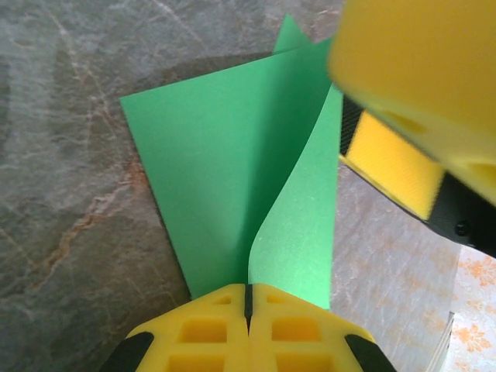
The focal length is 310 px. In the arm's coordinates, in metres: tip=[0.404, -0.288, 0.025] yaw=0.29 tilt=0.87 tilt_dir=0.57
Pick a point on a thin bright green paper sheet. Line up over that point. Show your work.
Thin bright green paper sheet: at (236, 142)
Going straight down, the gripper lands at: (226, 288)
Gap right in the image: about 0.004 m
Gap up in the image: about 0.047 m
Image right, in the arm's axes = (cos(yaw), sin(yaw)) = (cos(0.29), sin(0.29)) = (0.958, 0.286)
Image up, in the arm's axes = (-sin(yaw), cos(yaw)) = (-0.286, 0.958)
Move = gap right * image right + gap up * image up = 0.004 * (0.958, 0.286) + 0.047 * (-0.286, 0.958) = (-0.010, 0.046) m
New position = tip + move = (0.404, -0.288) + (-0.010, 0.046) = (0.394, -0.242) m
Length of the move = sqrt((-0.010)^2 + 0.046^2) = 0.047 m
Already lined up (within 0.02 m)? 0.047 >= 0.02, so no
